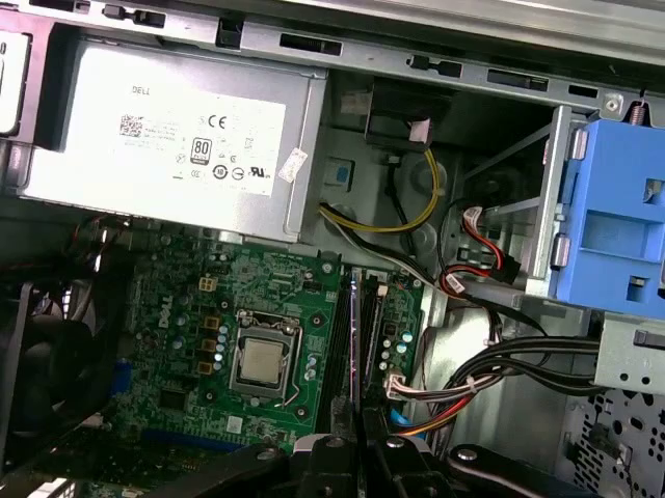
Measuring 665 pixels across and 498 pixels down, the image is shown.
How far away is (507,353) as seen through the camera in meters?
0.266

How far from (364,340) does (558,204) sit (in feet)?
0.587

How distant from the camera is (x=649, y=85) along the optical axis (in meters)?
0.176

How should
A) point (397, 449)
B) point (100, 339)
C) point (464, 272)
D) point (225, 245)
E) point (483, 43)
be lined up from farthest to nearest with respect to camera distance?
point (225, 245), point (464, 272), point (100, 339), point (483, 43), point (397, 449)

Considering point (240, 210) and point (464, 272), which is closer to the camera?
point (240, 210)

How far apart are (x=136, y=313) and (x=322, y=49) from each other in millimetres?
256

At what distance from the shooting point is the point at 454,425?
0.347m

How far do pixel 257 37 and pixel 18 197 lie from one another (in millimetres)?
137

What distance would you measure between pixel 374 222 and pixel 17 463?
26.7 centimetres

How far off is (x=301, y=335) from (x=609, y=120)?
0.241m

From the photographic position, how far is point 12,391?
187mm

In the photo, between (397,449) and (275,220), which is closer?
(397,449)

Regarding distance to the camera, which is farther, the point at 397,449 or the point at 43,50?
the point at 43,50

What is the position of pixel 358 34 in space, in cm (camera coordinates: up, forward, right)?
(9.5, 17.8, 1.1)

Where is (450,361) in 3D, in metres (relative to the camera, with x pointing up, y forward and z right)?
(-0.091, 0.344, 0.099)

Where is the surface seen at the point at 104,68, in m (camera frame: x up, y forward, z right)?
(0.086, 0.188, -0.106)

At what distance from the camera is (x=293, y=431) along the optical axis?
1.081ft

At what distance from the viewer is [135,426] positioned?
0.330 m

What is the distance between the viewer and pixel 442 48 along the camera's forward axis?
6.98 inches

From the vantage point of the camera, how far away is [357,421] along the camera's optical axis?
0.143 m

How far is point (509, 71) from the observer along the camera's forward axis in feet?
0.584

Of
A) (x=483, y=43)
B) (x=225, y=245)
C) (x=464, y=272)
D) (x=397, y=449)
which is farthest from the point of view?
(x=225, y=245)

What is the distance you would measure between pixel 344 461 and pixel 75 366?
8.01 inches
